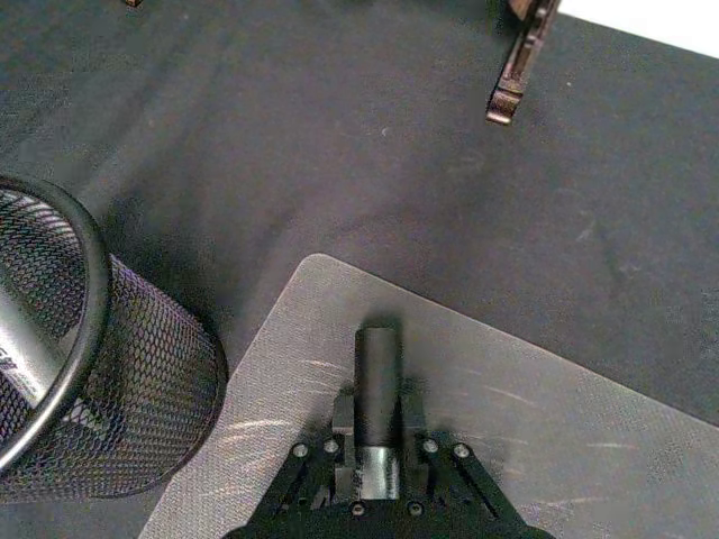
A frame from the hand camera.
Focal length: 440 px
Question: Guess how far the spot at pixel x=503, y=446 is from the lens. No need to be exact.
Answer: 18 cm

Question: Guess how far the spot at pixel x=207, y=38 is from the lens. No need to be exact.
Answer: 27 cm

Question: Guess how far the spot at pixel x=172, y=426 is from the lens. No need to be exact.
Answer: 15 cm

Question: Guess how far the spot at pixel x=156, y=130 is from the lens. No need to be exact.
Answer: 25 cm

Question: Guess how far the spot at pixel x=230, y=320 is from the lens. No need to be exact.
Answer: 20 cm

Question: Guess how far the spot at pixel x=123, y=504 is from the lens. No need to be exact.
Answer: 17 cm

